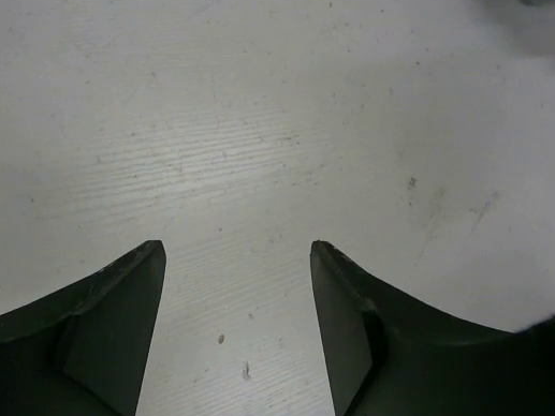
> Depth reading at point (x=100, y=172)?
It's roughly 9.7 inches from the lens.
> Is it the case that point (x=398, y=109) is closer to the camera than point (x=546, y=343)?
No.
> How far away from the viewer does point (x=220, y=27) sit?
Roughly 11.5 inches from the viewpoint.
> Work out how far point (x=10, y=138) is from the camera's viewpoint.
I'd say 8.9 inches.
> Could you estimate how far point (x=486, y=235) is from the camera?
15.1 inches from the camera.
